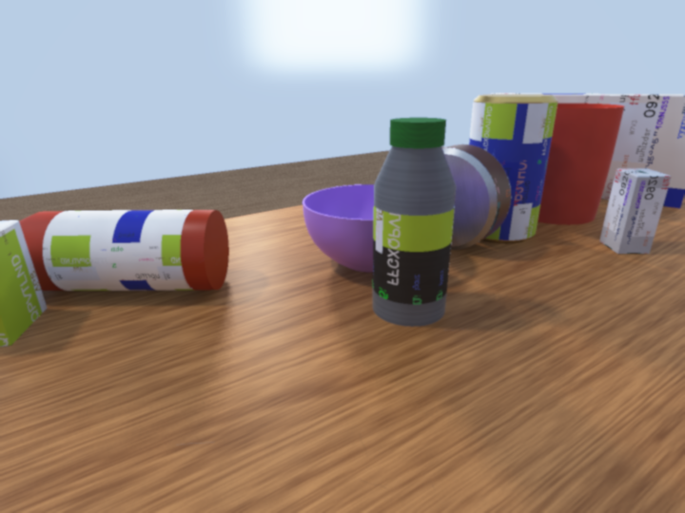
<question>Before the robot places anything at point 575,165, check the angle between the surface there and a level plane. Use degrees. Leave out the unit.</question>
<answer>88</answer>
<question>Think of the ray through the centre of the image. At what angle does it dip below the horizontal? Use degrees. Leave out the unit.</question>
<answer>23</answer>
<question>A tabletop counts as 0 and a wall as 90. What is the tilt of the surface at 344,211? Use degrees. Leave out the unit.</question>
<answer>71</answer>
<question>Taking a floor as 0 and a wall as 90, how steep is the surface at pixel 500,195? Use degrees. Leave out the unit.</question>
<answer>78</answer>
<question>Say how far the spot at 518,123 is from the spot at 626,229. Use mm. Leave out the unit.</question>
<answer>122</answer>
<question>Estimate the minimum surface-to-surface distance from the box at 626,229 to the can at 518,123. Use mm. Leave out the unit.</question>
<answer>53</answer>
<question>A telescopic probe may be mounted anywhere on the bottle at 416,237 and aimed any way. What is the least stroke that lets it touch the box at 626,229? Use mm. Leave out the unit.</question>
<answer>178</answer>
